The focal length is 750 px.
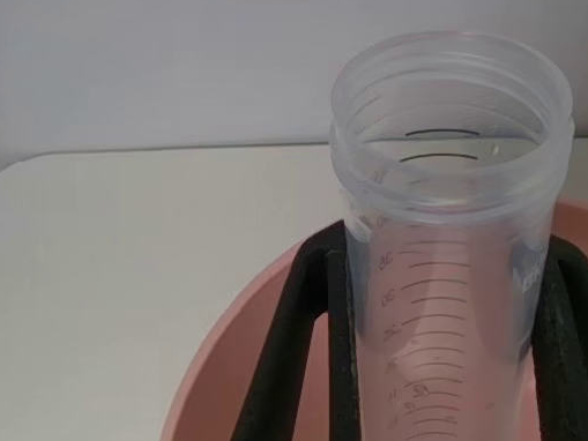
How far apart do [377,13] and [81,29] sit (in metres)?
0.09

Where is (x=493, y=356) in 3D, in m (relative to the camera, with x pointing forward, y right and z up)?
(0.113, 0.031, -0.021)

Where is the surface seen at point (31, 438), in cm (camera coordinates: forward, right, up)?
(24.4, -8.3, -7.0)

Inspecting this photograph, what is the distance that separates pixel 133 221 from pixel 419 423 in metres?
0.18

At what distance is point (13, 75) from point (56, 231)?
5.7cm

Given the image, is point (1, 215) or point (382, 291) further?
point (1, 215)

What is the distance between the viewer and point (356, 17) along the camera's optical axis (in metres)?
0.23

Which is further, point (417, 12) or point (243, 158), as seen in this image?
point (243, 158)

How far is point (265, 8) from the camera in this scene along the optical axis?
0.733 ft

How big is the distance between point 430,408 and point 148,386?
5.84 inches

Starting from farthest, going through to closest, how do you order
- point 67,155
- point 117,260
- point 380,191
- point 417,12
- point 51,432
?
point 67,155 > point 117,260 > point 51,432 > point 417,12 > point 380,191

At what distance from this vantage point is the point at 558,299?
106 millimetres

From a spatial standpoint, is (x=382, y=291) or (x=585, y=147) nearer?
(x=382, y=291)

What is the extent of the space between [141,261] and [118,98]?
5.6 cm

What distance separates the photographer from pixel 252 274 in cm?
26.1

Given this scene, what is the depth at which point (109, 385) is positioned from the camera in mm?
250

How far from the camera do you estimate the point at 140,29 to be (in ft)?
0.76

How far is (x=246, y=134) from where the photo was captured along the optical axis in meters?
0.28

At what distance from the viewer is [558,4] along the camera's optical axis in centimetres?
21.8

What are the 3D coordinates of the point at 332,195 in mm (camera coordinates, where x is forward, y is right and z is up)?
(271, 15, 9)

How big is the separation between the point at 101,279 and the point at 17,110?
0.06 meters

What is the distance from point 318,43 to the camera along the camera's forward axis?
9.27 inches

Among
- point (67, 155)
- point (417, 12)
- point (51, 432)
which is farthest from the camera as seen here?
point (67, 155)
